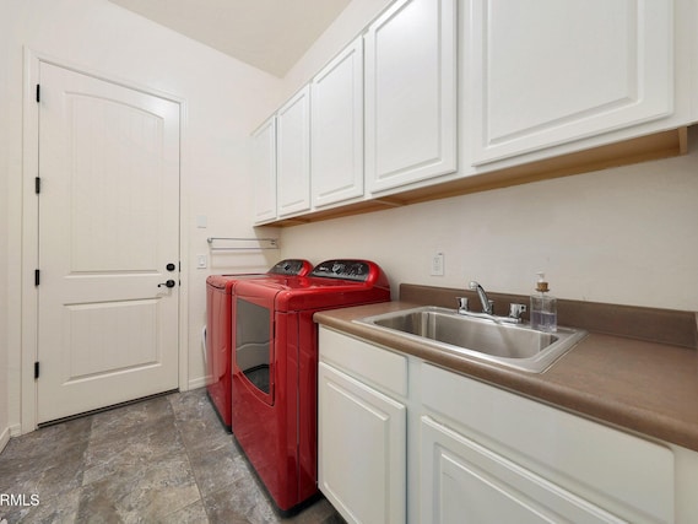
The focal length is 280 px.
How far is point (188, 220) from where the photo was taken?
2299 millimetres

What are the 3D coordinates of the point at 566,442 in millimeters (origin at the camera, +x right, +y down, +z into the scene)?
(418, 348, 556)

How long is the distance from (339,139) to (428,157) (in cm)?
63

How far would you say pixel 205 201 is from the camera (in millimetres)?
2387

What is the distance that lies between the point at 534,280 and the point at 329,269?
3.70 feet

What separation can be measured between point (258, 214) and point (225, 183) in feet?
1.30

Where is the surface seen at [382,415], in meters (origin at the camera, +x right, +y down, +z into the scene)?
(0.11, 0.50, 0.93)

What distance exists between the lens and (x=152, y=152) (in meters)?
2.15

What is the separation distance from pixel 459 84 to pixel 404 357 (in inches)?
38.6

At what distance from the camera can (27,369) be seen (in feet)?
5.62

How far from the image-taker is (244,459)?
153 centimetres

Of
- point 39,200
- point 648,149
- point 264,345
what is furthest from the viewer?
point 39,200

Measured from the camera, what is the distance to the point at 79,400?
1873mm

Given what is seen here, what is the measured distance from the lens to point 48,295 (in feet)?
5.87

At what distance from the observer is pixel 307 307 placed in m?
1.22

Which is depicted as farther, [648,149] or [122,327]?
[122,327]

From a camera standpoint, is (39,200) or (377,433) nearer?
(377,433)

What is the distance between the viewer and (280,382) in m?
1.17

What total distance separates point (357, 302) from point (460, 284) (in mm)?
502

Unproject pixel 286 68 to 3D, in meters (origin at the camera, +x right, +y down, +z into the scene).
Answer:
(-0.61, -1.86, 2.72)

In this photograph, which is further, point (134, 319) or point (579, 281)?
point (134, 319)

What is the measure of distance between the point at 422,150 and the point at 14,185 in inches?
93.3

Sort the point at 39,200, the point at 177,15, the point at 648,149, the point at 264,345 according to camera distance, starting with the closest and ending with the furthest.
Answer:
the point at 648,149
the point at 264,345
the point at 39,200
the point at 177,15
